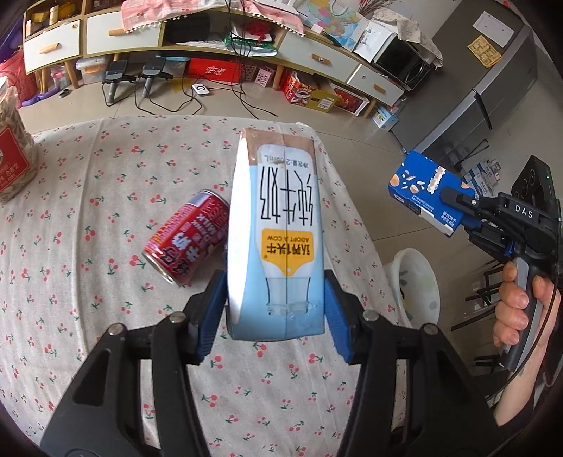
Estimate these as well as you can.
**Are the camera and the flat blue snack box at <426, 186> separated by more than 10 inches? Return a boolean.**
false

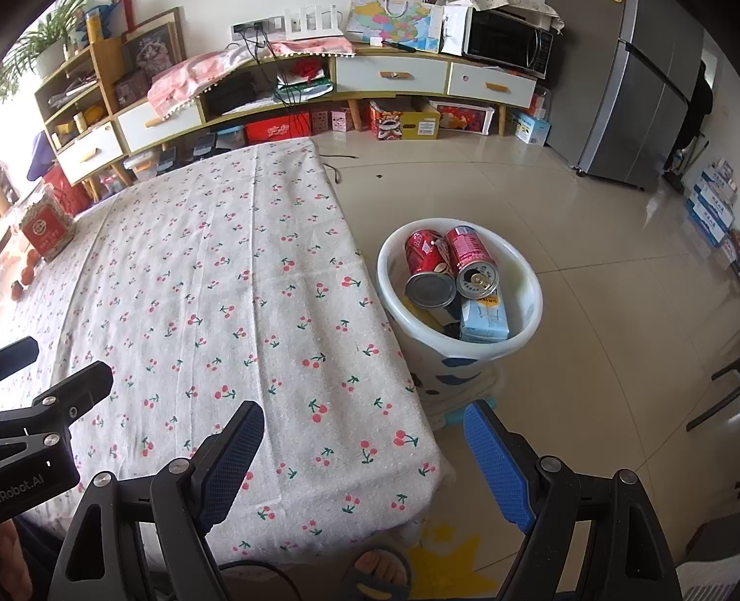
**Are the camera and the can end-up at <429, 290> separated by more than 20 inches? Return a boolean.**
false

